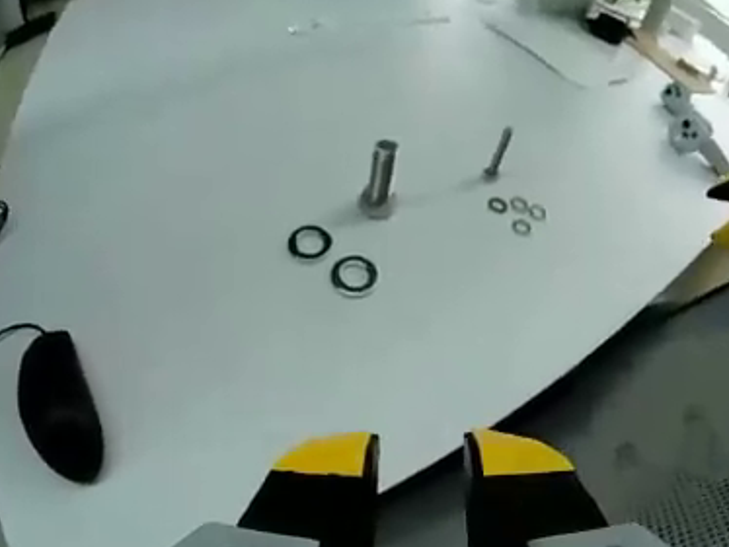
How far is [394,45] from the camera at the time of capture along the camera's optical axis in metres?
0.545

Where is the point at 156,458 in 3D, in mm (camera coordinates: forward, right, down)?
(226, -138, 120)

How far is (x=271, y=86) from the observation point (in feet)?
1.489

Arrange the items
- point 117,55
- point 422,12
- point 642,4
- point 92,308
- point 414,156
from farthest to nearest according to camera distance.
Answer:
1. point 642,4
2. point 422,12
3. point 117,55
4. point 414,156
5. point 92,308

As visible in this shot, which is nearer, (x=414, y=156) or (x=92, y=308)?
(x=92, y=308)

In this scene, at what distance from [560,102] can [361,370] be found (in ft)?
1.583

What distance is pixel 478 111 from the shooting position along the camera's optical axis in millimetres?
462

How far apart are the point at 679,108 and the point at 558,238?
0.505 m

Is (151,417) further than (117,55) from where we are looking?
No

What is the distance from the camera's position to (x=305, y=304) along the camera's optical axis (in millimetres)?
299

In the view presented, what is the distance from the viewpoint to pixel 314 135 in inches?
15.98

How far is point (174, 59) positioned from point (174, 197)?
290 millimetres

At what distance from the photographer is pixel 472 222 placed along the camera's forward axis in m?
0.357

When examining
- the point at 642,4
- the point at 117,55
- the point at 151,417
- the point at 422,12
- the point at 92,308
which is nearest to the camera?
the point at 151,417

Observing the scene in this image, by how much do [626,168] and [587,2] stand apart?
2.197ft

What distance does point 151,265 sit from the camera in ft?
0.997

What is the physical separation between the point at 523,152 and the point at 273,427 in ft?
1.234

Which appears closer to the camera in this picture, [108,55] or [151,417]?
[151,417]

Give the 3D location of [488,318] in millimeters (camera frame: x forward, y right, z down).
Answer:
(305, 94, 35)

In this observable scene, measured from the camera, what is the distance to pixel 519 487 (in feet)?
0.248

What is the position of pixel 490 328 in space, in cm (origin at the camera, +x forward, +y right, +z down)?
(30.0, 9.4, 4.2)

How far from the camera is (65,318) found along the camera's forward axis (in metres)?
0.268

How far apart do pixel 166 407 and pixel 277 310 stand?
0.108 meters
